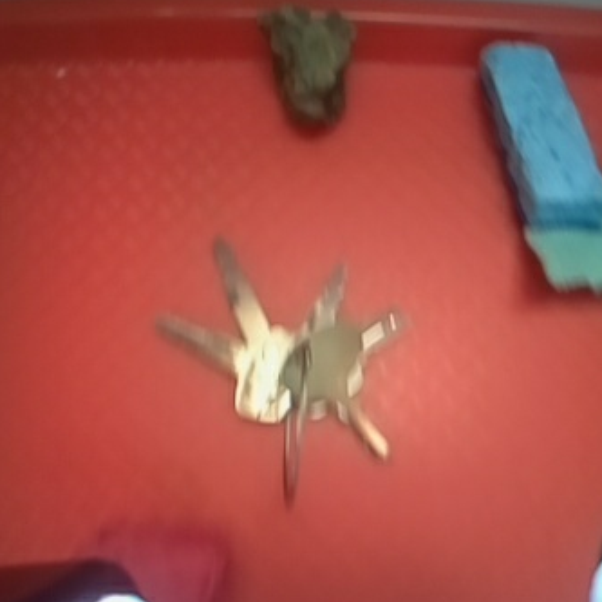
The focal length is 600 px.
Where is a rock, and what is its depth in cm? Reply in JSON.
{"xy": [310, 58], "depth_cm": 20.5}
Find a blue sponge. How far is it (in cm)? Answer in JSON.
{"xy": [541, 136], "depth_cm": 20.4}
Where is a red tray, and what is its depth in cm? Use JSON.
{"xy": [56, 147], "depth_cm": 21.1}
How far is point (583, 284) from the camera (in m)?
0.211
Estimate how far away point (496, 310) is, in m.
0.214
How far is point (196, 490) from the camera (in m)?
0.198
